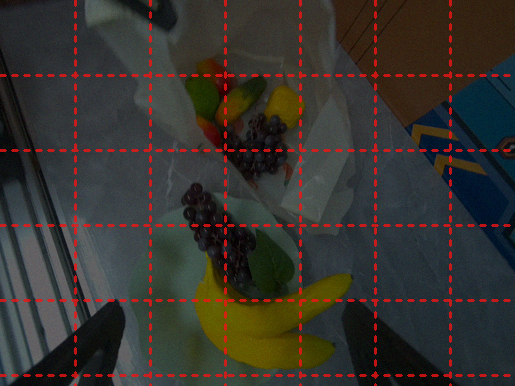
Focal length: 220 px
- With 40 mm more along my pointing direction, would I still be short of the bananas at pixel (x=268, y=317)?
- Yep
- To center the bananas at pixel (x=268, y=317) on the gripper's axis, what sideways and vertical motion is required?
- Slide 39 mm right and 145 mm down.
